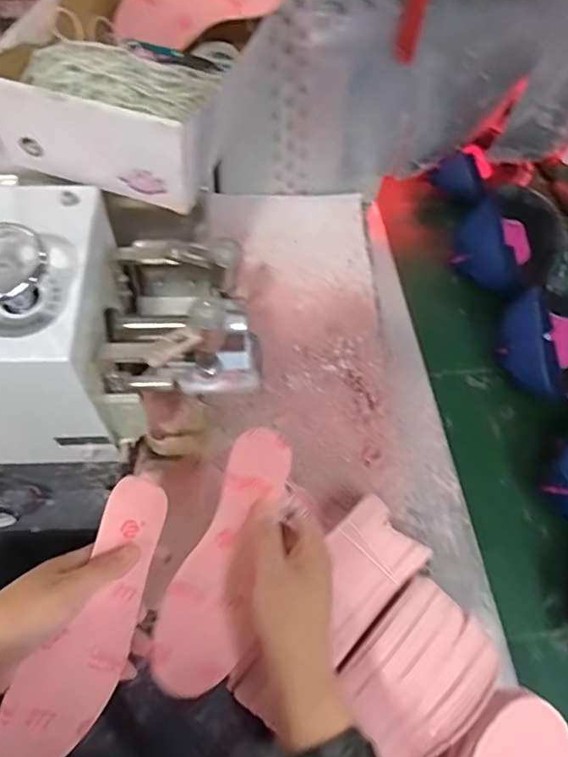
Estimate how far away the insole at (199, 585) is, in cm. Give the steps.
Opposite edges: (254, 429), (185, 698)
Real size: about 22.4 cm
Size in pixels = sqrt((254 - 185)^2 + (698 - 429)^2) = 278 px
Focal length: about 540 px
Depth = focal length * real size / size in pixels = 540 * 22.4 / 278 = 43.5 cm
